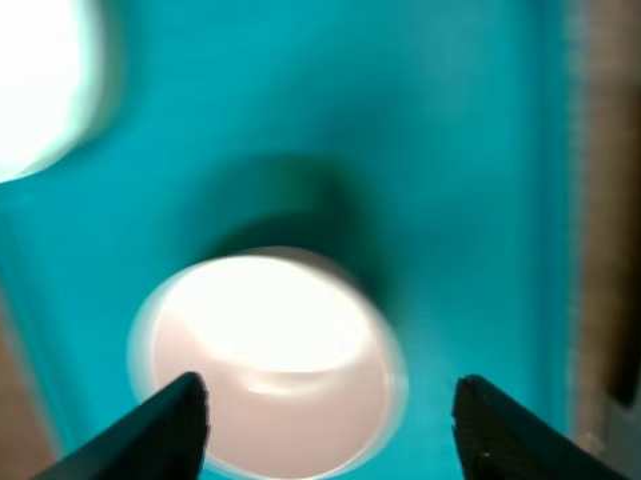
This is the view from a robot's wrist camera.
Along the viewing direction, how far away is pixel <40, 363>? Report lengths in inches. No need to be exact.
Approximately 11 inches.

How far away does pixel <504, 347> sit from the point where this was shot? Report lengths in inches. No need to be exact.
Pixel <504, 347> sits about 9 inches away.

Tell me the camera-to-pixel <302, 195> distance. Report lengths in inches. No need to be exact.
Around 8 inches.

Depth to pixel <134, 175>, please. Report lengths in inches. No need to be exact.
It's 9 inches away.

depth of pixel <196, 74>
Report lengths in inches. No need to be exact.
8 inches, roughly.

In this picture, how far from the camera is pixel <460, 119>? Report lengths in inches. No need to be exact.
Depth: 8 inches.

